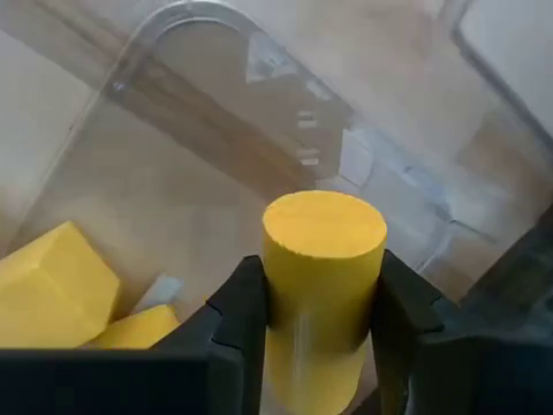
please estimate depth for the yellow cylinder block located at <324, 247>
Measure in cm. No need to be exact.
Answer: Maybe 8 cm.
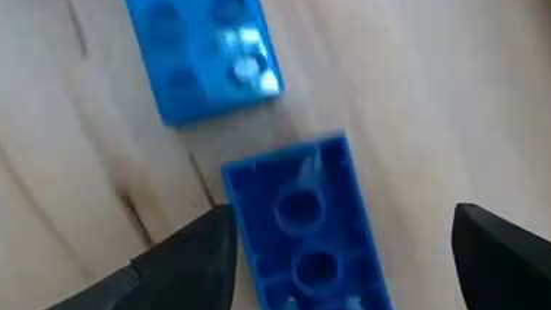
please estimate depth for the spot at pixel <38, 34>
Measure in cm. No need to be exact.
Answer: Maybe 13 cm.
